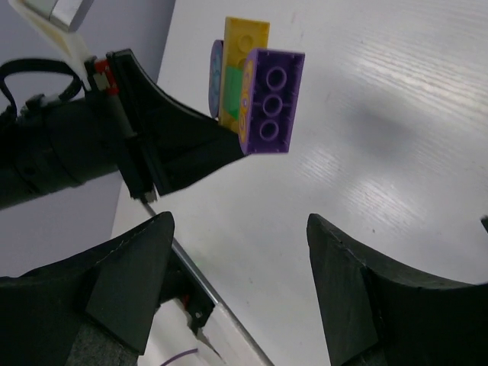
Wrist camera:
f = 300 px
Is the gap between the gripper fingertips and the purple brick at column 273, row 72 at most 0.21 meters, measured in a straight line? Reply YES or NO.
YES
Where the yellow lego at column 245, row 34 currently is, that's where the purple brick at column 273, row 72 should go; what's the move in the camera's left/right, up/down and forward/back directions? (in m) Count left and down and forward as positive.
(0.017, -0.039, 0.035)
Is the green brick at column 232, row 85 within 0.07 meters of the gripper's fingertips in a straight line? Reply YES or NO.
NO
